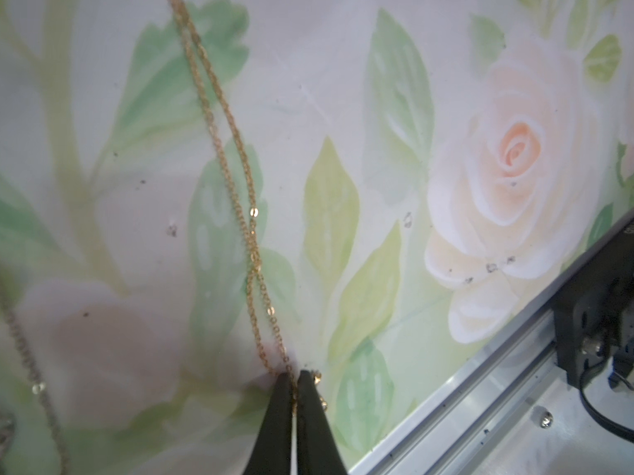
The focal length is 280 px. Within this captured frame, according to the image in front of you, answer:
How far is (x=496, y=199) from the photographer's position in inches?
5.39

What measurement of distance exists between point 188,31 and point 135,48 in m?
0.013

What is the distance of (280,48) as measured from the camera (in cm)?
7.9

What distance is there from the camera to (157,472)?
0.082 meters

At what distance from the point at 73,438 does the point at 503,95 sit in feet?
0.627

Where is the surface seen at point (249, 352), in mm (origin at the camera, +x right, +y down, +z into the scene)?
(-22, 35, 90)

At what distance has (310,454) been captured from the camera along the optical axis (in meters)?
0.064

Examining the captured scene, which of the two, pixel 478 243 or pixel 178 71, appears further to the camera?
pixel 478 243

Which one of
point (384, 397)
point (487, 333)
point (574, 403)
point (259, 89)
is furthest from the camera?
point (574, 403)

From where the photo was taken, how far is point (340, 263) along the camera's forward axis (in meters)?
0.101

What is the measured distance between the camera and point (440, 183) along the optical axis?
0.118 meters

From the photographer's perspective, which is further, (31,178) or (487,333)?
(487,333)

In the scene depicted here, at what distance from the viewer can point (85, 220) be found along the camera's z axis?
6.4 centimetres

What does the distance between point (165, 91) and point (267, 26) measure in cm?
3.4

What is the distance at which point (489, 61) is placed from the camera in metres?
0.120

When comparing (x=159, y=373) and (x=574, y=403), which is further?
(x=574, y=403)

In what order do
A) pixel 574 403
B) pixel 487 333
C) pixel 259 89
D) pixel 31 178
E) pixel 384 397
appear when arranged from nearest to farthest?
pixel 31 178, pixel 259 89, pixel 384 397, pixel 487 333, pixel 574 403

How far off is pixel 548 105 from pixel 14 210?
208mm

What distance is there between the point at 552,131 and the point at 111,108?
190 millimetres

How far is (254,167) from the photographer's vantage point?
0.266 ft

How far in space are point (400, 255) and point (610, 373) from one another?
0.814ft

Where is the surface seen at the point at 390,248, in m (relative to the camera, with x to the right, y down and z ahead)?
(0.028, 0.004, 0.111)

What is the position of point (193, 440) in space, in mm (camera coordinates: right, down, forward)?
(-39, 59, 85)
